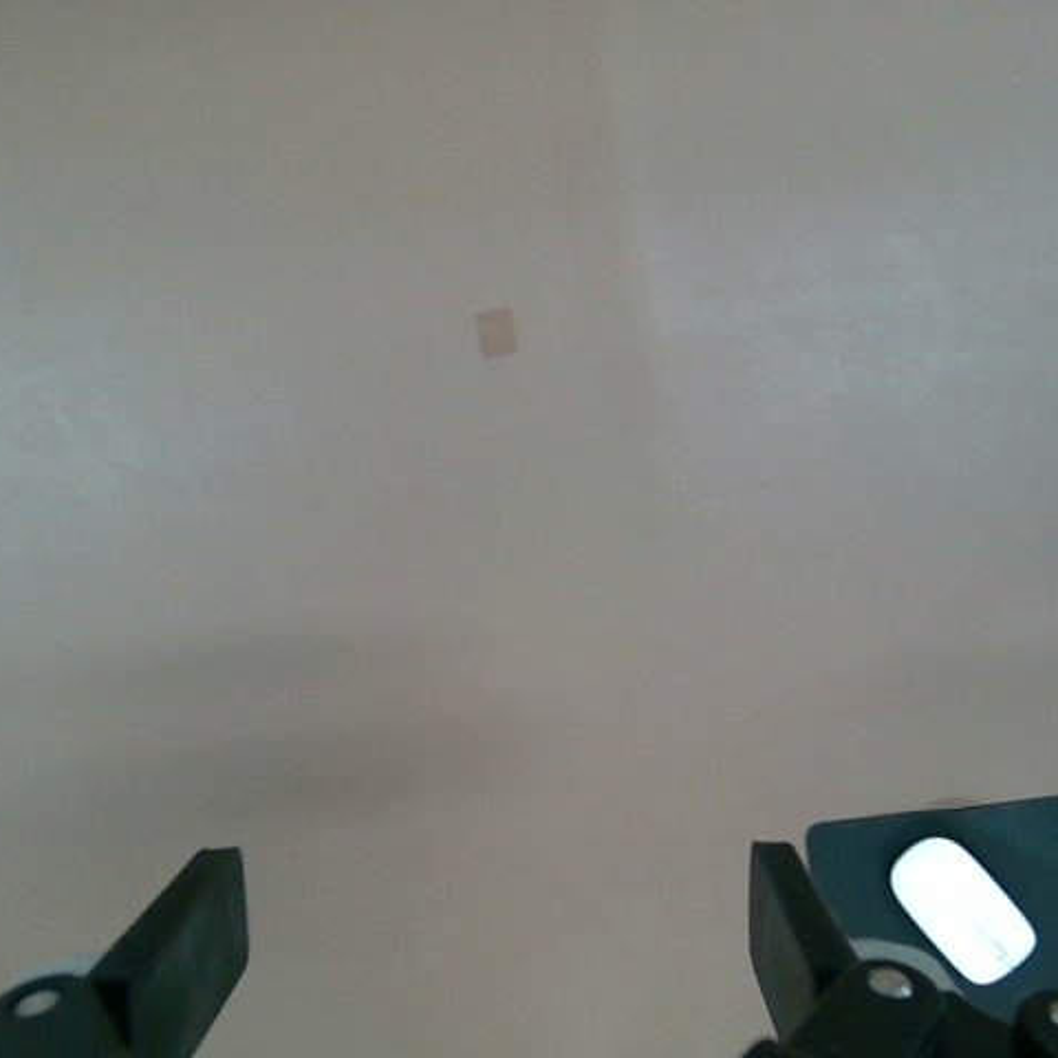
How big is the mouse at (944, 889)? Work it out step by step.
Real span ≈ 10.6 cm
Edges: (908, 847), (1012, 968)
Apparent span = √((1012 − 908)² + (968 − 847)²) = 160 px
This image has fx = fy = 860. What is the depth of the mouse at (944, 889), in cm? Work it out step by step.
Distance from the camera = focal length × real span ÷ apparent span = 860 × 10.6 ÷ 160 = 57.0 cm
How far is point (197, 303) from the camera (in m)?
0.56
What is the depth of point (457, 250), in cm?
55.7
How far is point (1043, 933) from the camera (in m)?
0.59
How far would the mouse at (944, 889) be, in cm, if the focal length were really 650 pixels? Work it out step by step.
Distance from the camera = focal length × real span ÷ apparent span = 650 × 10.6 ÷ 160 = 43.1 cm
